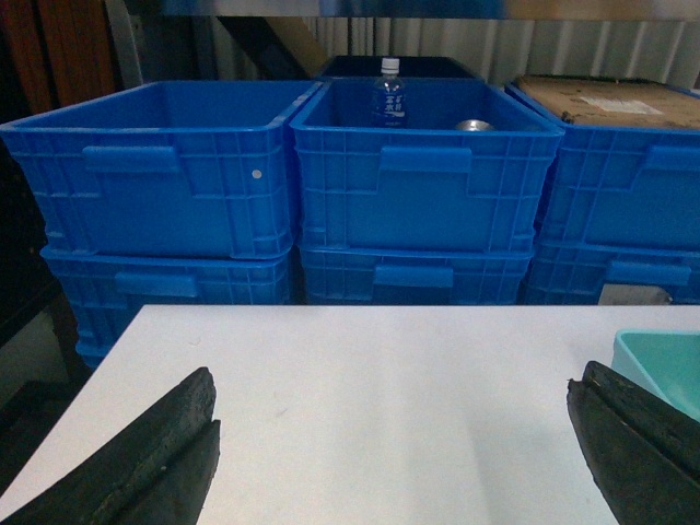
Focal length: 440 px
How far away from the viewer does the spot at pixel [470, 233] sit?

56.9cm

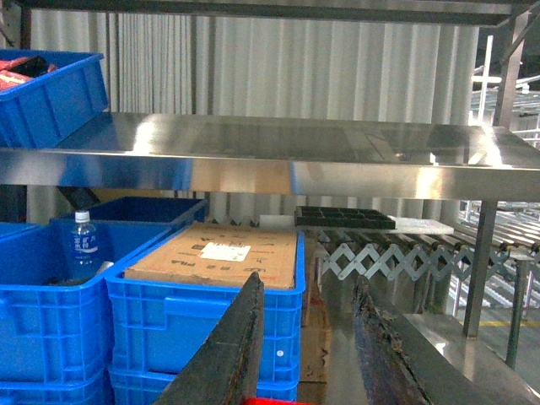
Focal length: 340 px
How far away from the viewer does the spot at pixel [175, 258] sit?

65.4cm

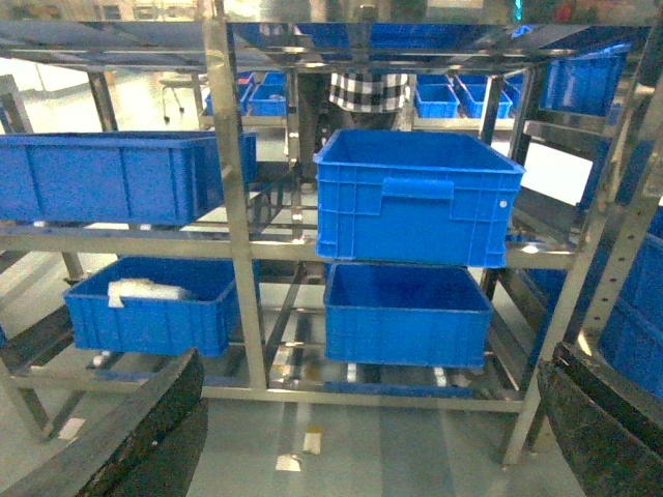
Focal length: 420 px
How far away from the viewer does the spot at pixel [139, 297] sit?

106.5cm

